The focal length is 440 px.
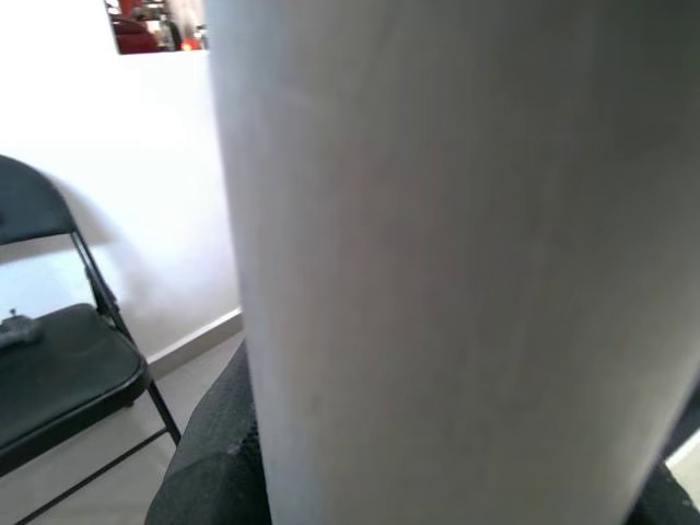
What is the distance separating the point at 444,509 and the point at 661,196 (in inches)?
2.01

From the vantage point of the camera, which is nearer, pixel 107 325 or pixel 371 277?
pixel 371 277

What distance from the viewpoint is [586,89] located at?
1.77 inches

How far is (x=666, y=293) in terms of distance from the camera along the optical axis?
0.055 metres

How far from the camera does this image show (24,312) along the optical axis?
859 mm

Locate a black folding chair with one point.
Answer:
(55, 373)

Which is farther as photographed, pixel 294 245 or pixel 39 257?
pixel 39 257

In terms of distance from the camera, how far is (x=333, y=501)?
68mm

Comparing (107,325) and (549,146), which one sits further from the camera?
(107,325)

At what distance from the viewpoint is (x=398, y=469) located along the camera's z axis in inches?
2.49

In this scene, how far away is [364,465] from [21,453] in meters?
0.900

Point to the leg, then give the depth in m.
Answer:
(459, 242), 0.050 m

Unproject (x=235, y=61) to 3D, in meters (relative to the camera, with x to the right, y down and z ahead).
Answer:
(-0.014, -0.024, 0.052)

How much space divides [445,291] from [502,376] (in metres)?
0.015

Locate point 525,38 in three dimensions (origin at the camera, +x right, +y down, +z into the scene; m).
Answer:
(0.017, -0.022, 0.043)

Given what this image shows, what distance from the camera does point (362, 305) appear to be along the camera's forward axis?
0.055 m

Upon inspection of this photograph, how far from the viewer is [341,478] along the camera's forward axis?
2.61 inches

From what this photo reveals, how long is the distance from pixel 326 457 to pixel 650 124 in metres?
0.059

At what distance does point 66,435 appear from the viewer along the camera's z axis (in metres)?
0.755
